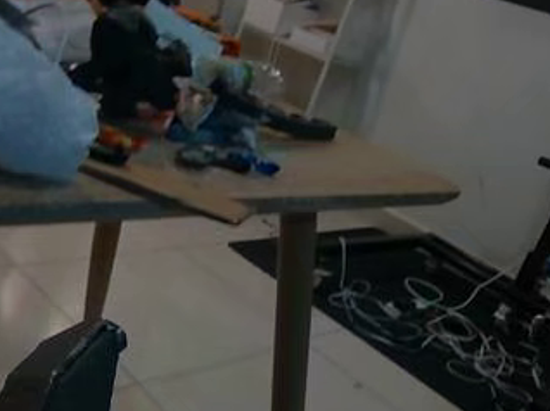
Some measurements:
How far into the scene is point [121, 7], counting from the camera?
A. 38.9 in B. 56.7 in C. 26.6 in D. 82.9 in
C.
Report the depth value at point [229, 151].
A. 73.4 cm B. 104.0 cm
A.
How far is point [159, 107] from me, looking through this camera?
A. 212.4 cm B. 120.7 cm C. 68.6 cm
C.
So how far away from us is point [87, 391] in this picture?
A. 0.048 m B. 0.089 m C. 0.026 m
B.
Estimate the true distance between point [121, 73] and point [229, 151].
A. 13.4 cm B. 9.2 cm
A.
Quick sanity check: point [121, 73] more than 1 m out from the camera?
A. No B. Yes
A.
